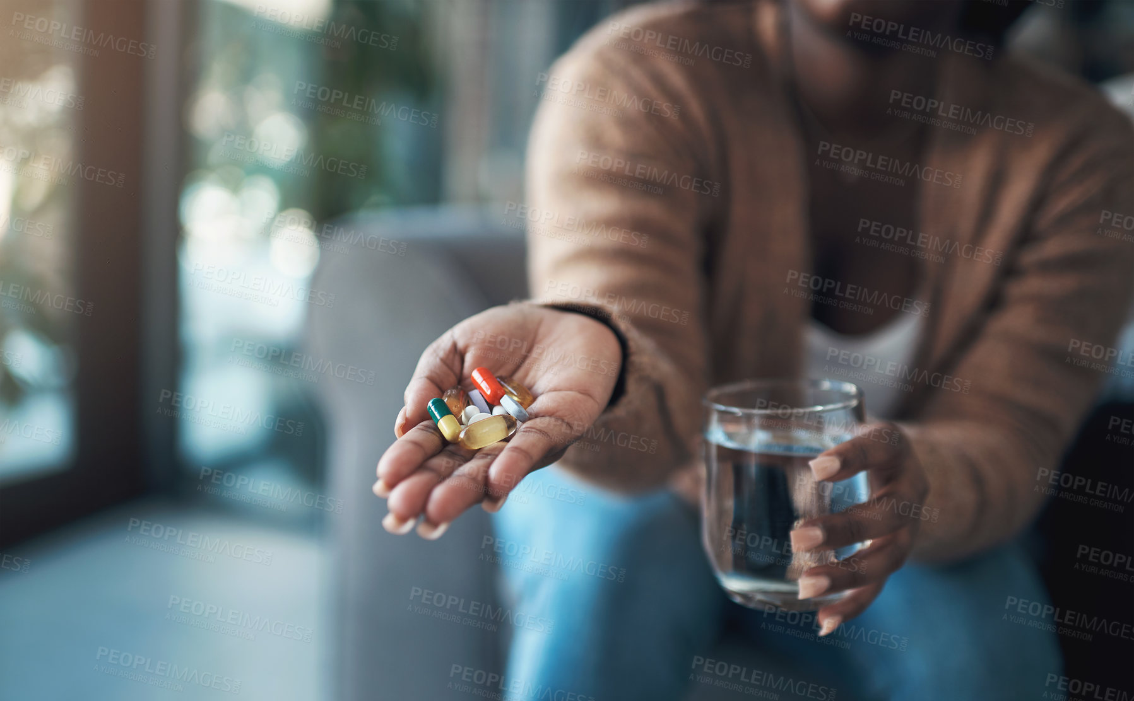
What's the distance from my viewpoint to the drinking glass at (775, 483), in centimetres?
~39.8 cm

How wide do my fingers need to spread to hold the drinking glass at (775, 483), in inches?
~2.8 in

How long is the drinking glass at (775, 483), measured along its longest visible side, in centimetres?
~10.0 cm

